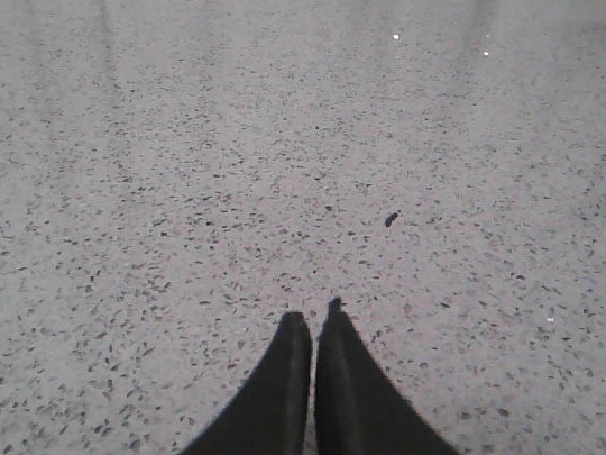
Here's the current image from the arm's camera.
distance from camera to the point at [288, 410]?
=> 3.1 in.
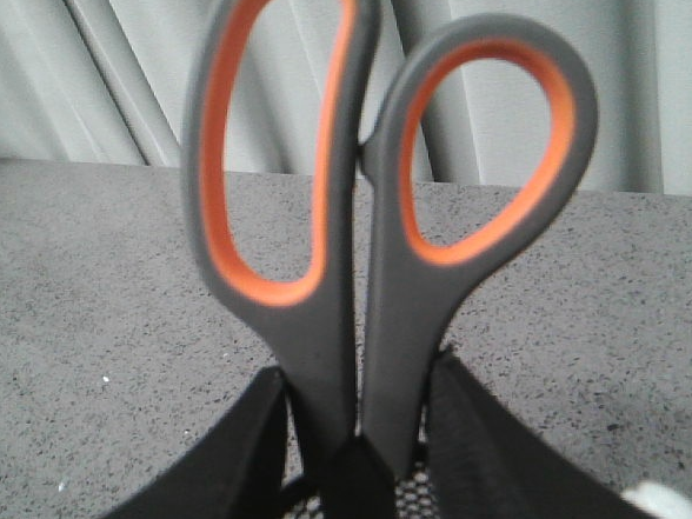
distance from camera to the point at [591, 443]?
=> 8.8 in.
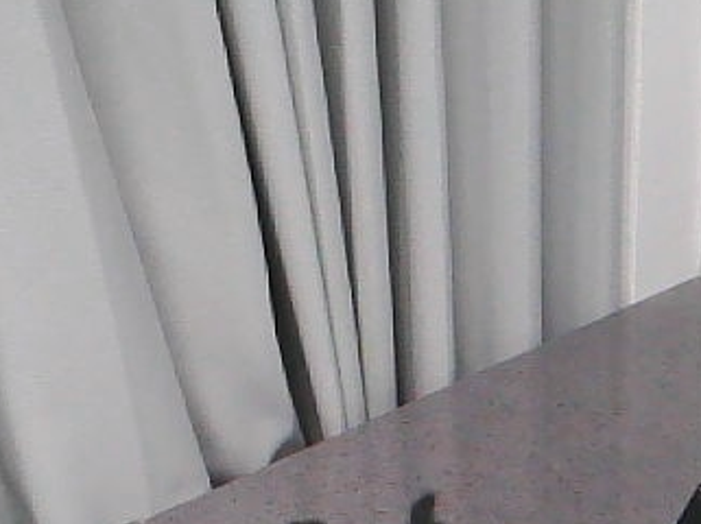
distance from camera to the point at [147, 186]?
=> 30.0 in.
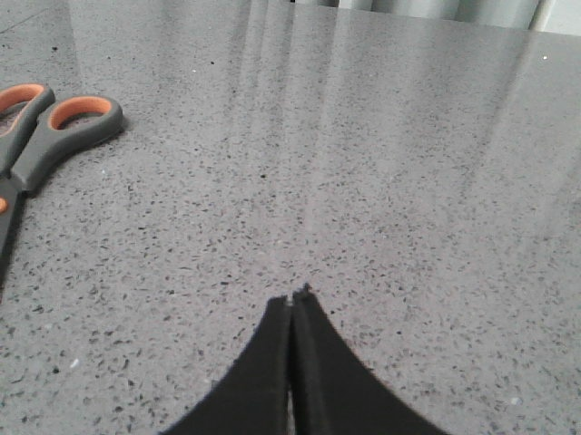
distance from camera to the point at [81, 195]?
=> 8.5 in.
